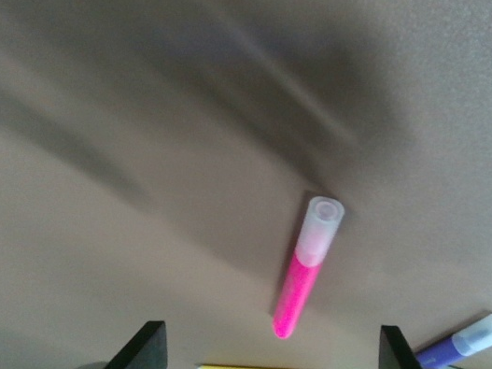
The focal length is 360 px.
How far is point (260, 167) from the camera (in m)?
0.149
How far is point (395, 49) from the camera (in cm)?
10.6
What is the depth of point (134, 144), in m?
0.147
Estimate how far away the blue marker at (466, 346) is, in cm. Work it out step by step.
True size ≈ 1.5 cm
Opposite edges: (459, 332), (470, 354)
Apparent size = √((470 − 459)² + (354 − 332)²) = 25 px
Distance from the camera = focal length × true size ÷ apparent size = 360 × 1.5 ÷ 25 = 21.6 cm
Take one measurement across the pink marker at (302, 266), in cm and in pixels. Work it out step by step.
True size ≈ 1.4 cm
Opposite edges: (291, 262), (317, 273)
Apparent size = √((317 − 291)² + (273 − 262)²) = 28 px
